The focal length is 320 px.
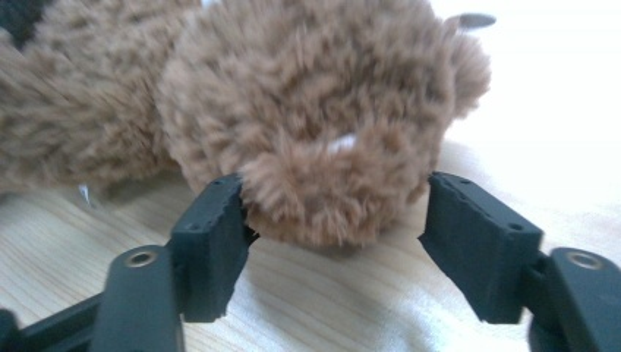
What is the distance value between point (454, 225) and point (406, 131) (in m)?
0.028

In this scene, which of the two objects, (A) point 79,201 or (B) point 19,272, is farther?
(A) point 79,201

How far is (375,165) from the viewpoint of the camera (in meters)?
0.084

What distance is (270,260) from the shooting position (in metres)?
0.158

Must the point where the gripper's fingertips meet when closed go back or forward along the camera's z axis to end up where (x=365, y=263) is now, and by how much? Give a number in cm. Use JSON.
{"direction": "forward", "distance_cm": 3.7}

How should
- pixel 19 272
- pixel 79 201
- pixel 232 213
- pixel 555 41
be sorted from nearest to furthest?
pixel 232 213 → pixel 19 272 → pixel 79 201 → pixel 555 41

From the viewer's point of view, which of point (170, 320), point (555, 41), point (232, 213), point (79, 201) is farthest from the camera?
point (555, 41)

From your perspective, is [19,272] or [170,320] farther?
[19,272]

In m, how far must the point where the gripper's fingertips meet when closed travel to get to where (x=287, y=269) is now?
0.059

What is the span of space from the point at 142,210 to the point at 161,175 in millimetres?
31

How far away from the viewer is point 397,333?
0.125m

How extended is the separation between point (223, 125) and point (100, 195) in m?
0.172

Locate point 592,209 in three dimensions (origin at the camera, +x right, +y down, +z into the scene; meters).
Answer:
(0.135, 0.016, 0.151)

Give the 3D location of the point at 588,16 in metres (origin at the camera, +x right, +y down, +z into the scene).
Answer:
(0.260, -0.149, 0.297)

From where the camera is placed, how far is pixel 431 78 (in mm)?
84

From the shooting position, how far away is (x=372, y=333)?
0.415 feet

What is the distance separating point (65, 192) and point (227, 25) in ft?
0.682

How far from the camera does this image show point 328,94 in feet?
0.276

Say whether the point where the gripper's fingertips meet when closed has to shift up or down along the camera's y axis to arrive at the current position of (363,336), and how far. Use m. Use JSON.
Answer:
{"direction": "down", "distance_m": 0.057}

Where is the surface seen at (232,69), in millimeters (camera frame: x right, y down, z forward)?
(-22, -29, 88)

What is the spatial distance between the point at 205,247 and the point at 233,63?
0.051 m

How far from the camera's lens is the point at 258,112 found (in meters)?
0.088

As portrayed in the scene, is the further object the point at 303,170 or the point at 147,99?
the point at 147,99

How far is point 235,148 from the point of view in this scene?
90mm

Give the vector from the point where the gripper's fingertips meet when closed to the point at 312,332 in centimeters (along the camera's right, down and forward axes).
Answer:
(-0.8, 5.8, 1.8)

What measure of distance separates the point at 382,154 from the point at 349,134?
0.034ft

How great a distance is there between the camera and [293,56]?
0.272 feet
